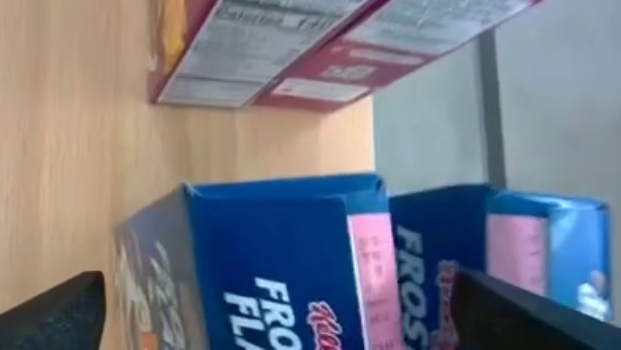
Checking: how far is the surface at (x=594, y=5) from my camera right now?
A: 3.265 meters
B: 5.976 meters
C: 1.784 meters
C
Checking: how far is the surface at (x=68, y=327) from my camera right now?
A: 0.020 meters
B: 0.042 meters
C: 0.084 meters
C
Checking: how far is the surface at (x=270, y=184) from my camera right now?
A: 0.097 meters
B: 0.152 meters
C: 0.374 meters
D: 0.239 meters
A
Checking: how far is the surface at (x=206, y=282) from my camera right now?
A: 0.193 meters
B: 0.091 meters
C: 0.411 meters
B
Checking: how far is the surface at (x=186, y=344) from my camera right now?
A: 0.101 meters
B: 0.206 meters
C: 0.859 meters
D: 0.421 meters
A
